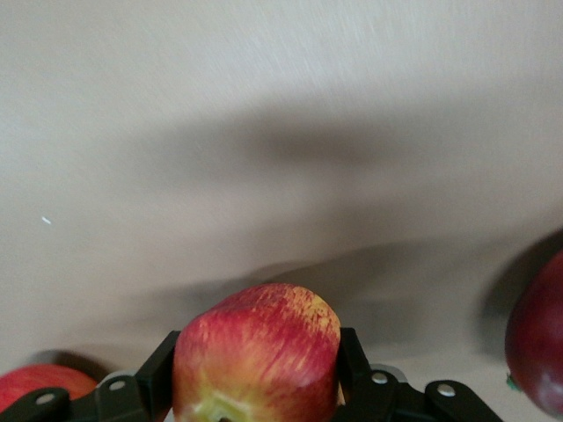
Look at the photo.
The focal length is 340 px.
From the lens, the red-yellow apple at (256, 338) is about 118mm away.
From the lens, point (508, 258) is about 157mm away.
From the lens, point (155, 245) is about 170mm away.
From the lens, point (494, 50) is about 129mm away.
From the lens, point (515, 203) is about 148mm away.
From the lens, point (296, 95) is about 140mm away.
The distance from the camera to point (151, 218) is 165mm.
Point (488, 273) has a depth from the camera of 160mm.
